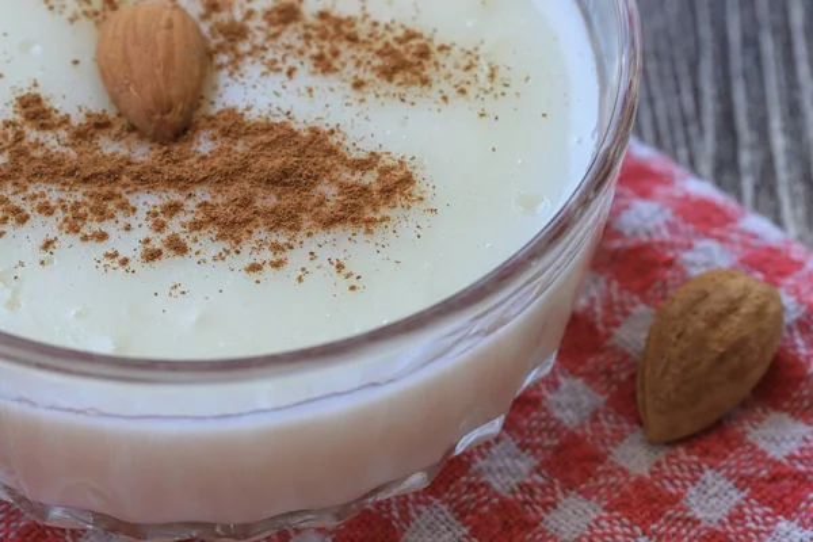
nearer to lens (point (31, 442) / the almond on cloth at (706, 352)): Point (31, 442).
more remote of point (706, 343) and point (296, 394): Point (706, 343).
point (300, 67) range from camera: 19.2 cm.
